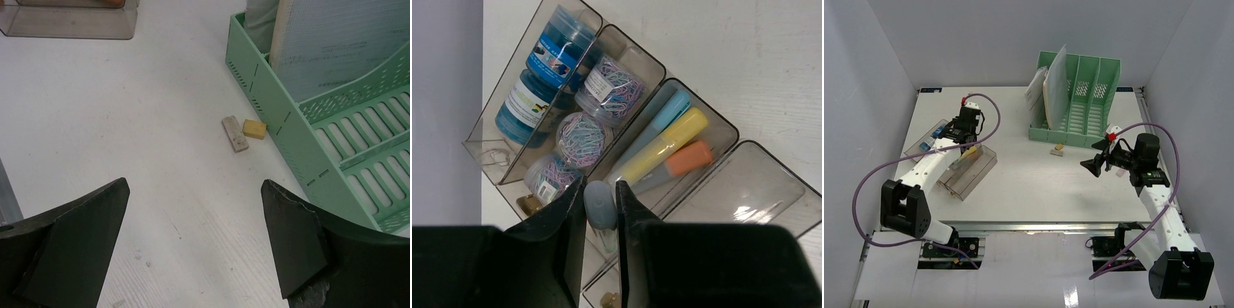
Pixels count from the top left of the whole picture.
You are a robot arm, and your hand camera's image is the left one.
**Question:** Does the small grey rectangular eraser @ <234, 133> lie beyond 700mm of the camera? Answer yes or no.
**Answer:** No

**Question:** Find the distance between the yellow block @ <254, 129> and the camera.
**Answer:** Around 360mm

**Question:** Which one is farther, camera-wise: pixel <143, 251> or the green plastic file rack @ <334, 128>?
**Answer:** The green plastic file rack @ <334, 128>

**Question:** how far away is pixel <330, 191> from the small grey rectangular eraser @ <234, 133>
**Answer:** Around 145mm

**Question:** Determine the distance from the yellow block @ <254, 129> to the green plastic file rack @ <334, 128>.
**Answer:** Around 125mm

